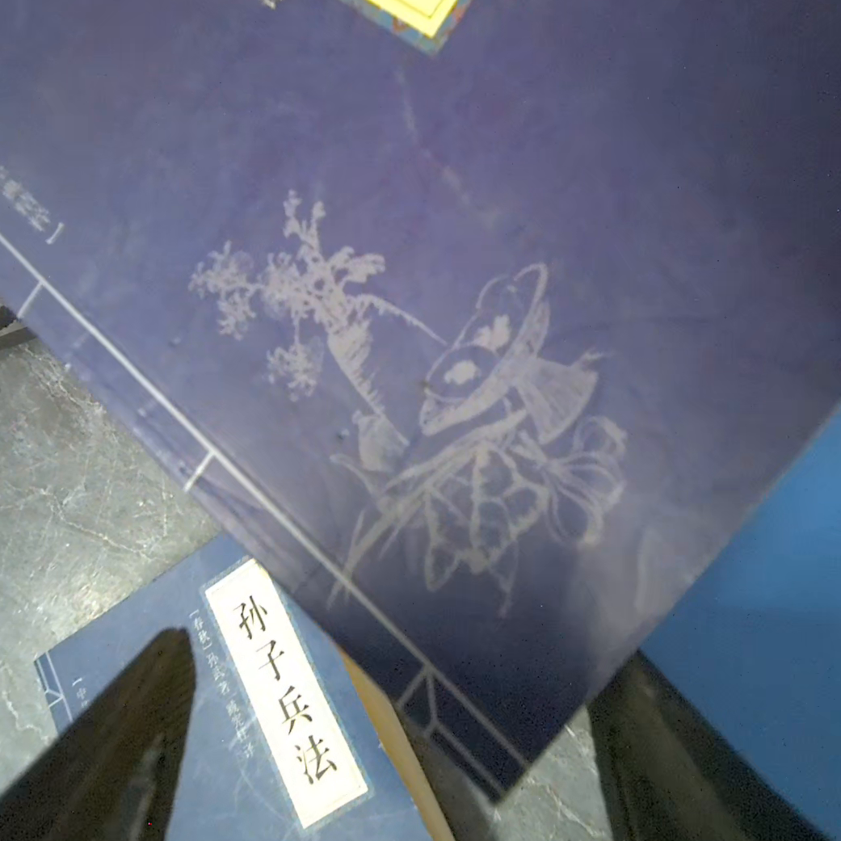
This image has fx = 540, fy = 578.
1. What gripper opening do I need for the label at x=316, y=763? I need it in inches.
1.2 in
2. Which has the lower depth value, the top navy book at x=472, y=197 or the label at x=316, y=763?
the top navy book
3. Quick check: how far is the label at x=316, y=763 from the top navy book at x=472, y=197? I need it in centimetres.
21.8 cm
